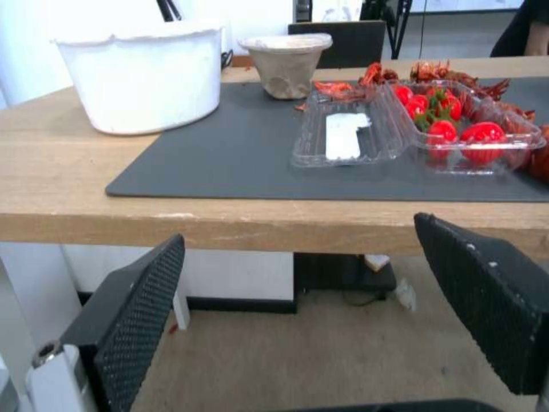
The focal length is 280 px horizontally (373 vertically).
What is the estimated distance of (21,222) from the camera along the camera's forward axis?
0.237m

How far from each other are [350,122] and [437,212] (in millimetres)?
160

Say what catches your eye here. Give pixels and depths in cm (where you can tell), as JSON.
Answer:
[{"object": "big white bowl", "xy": [143, 74], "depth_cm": 32.5}, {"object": "small beige bowl", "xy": [286, 62], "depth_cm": 39.9}, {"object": "open clear clamshell tray", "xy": [366, 134]}]

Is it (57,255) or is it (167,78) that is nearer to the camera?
(167,78)

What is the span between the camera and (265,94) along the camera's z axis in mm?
491

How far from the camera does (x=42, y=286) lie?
963mm

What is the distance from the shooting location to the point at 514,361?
0.071m

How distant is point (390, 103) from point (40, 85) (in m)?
0.991

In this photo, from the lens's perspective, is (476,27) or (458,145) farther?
(476,27)

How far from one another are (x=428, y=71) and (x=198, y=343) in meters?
0.951

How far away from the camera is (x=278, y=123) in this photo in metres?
0.371

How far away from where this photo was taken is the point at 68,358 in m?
0.066

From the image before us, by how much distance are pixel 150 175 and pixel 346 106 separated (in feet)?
0.880

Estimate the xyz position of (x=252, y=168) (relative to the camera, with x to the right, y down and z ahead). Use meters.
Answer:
(-0.020, -0.029, 0.274)

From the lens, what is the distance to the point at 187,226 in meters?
0.220

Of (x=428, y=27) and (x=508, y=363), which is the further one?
(x=428, y=27)

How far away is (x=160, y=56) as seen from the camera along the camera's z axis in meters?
0.322

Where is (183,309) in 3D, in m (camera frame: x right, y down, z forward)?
(-0.348, 0.298, 1.084)
